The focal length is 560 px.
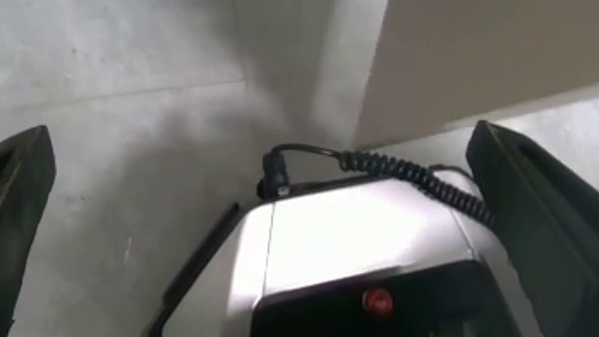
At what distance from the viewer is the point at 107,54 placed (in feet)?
2.37

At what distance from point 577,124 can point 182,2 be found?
0.67m

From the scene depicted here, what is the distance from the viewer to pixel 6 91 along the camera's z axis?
0.67m

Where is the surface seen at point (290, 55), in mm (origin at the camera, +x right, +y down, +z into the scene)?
(-14, -162, 817)

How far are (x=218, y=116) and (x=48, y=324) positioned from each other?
34.9cm

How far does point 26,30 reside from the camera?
0.68 m

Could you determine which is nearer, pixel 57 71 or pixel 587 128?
pixel 57 71

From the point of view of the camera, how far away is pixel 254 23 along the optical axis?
803mm

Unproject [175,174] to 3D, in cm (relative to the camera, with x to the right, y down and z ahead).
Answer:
(-16.5, 0.8, 73.9)

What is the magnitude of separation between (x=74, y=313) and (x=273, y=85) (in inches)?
16.09

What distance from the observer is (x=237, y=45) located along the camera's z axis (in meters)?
0.79

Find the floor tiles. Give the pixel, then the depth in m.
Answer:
(105, 24), 0.724 m

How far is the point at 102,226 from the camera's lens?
2.293ft

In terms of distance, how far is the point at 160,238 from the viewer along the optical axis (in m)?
0.72

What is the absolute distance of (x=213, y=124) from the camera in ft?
2.51

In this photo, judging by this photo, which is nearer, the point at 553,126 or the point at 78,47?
the point at 78,47

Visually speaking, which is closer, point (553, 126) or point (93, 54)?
point (93, 54)

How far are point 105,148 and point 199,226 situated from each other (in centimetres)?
16.1
